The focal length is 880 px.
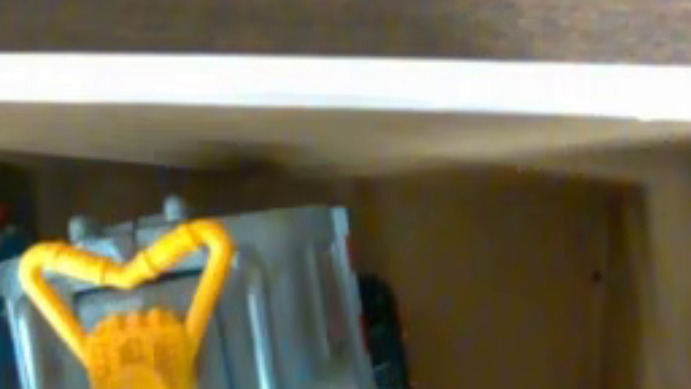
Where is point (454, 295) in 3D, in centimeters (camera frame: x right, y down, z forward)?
(2.0, 2.0, 17.6)

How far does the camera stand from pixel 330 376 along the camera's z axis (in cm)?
11.3

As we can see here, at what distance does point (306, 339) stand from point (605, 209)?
85 mm

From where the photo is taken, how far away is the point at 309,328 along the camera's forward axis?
113mm

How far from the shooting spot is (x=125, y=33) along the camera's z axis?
17.8 cm

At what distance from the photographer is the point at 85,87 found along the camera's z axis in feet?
0.256

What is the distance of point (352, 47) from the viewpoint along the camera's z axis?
0.584 ft

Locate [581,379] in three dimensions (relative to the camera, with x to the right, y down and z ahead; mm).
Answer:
(44, 35, 175)

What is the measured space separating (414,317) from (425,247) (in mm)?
14

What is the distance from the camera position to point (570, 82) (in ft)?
0.255

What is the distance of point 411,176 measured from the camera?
0.175 meters

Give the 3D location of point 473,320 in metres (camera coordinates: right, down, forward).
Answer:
(0.024, 0.024, 0.175)

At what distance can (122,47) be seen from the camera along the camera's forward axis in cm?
17.7

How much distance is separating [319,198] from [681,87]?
103 millimetres

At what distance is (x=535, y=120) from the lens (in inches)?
3.32
